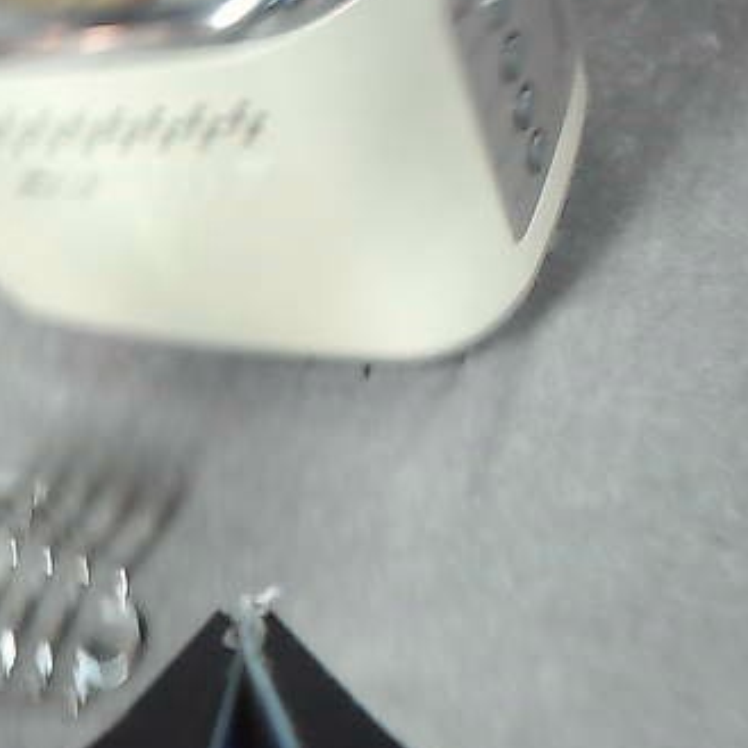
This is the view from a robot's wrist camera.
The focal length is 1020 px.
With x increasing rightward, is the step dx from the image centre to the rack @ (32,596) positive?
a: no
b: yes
a: no

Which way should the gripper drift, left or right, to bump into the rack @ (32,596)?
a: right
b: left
b: left

